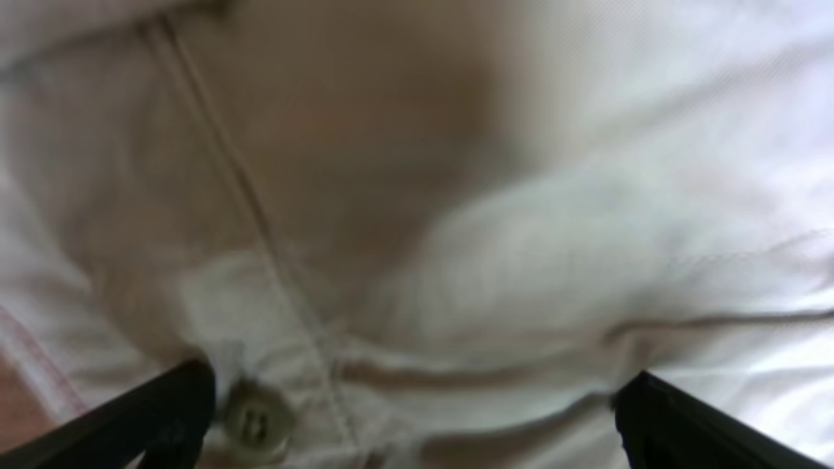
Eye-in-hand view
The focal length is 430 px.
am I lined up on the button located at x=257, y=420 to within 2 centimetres No
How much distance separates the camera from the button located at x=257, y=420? 10.2 centimetres
